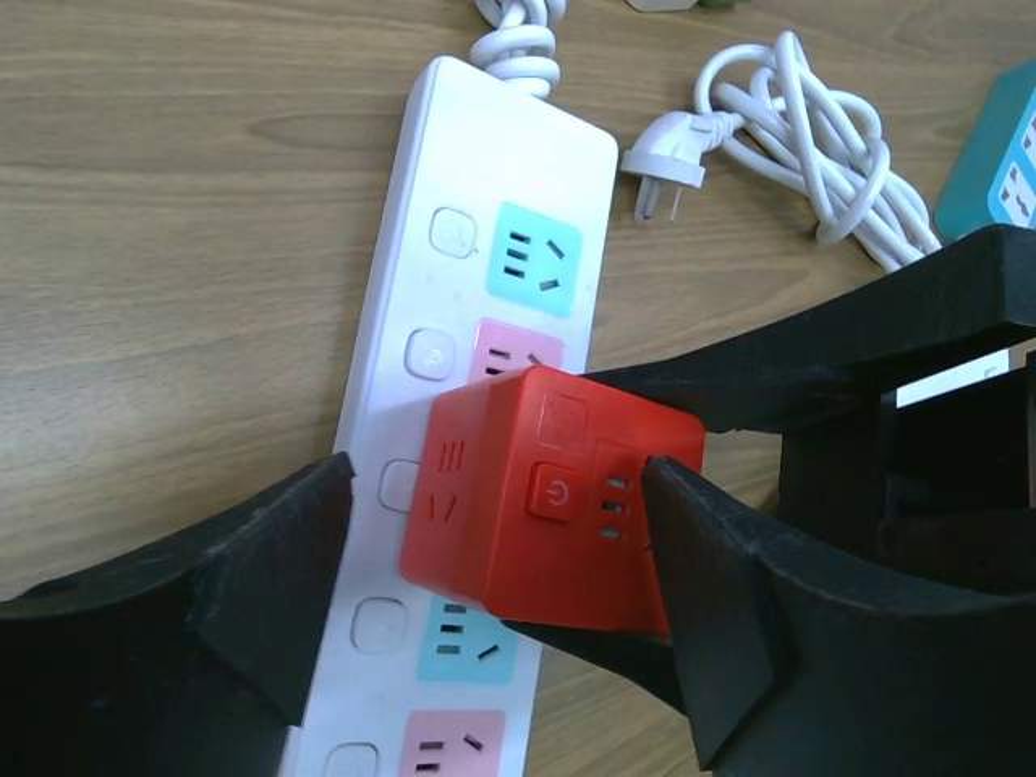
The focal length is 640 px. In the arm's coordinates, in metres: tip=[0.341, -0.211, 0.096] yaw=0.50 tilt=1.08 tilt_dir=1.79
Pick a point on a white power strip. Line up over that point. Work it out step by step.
White power strip: pixel (494, 222)
Spot straight below the gripper: (497, 466)
Error right in the image ~ 0.021 m
Error up in the image ~ 0.082 m
Image right, in the arm's axes = (cos(yaw), sin(yaw)) = (cos(0.50), sin(0.50)) = (0.878, 0.479)
Image up, in the arm's axes = (-sin(yaw), cos(yaw)) = (-0.479, 0.878)
Move = error right * image right + error up * image up = 0.021 * (0.878, 0.479) + 0.082 * (-0.479, 0.878) = (-0.021, 0.082) m
Target = tip + move = (0.341, -0.211) + (-0.021, 0.082) = (0.320, -0.129) m
Distance to move = sqrt((-0.021)**2 + 0.082**2) = 0.085 m
Lined up before the move (within 0.02 m)? 0.085 >= 0.02, so no
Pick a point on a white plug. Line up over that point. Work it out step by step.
White plug: pixel (670, 146)
Spot straight below the gripper: (497, 466)
Error right in the image ~ 0.100 m
Error up in the image ~ 0.129 m
Image right, in the arm's axes = (cos(yaw), sin(yaw)) = (cos(0.50), sin(0.50)) = (0.878, 0.479)
Image up, in the arm's axes = (-sin(yaw), cos(yaw)) = (-0.479, 0.878)
Move = error right * image right + error up * image up = 0.100 * (0.878, 0.479) + 0.129 * (-0.479, 0.878) = (0.026, 0.161) m
Target = tip + move = (0.341, -0.211) + (0.026, 0.161) = (0.367, -0.050) m
Distance to move = sqrt(0.026**2 + 0.161**2) = 0.163 m
Lined up before the move (within 0.02 m)? 0.163 >= 0.02, so no
